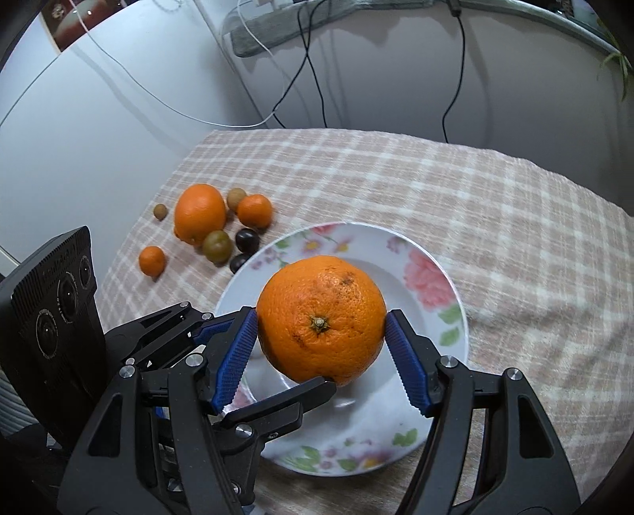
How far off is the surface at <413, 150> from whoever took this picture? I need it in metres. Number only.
0.251
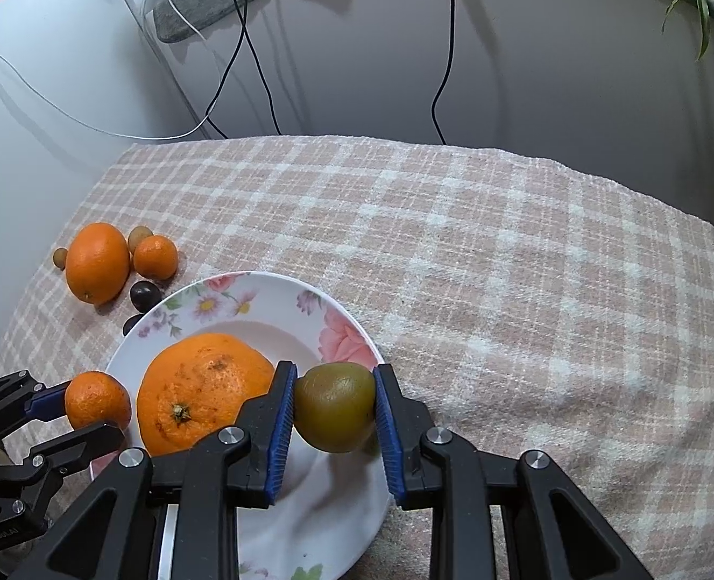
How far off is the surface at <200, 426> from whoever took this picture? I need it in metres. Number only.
0.106
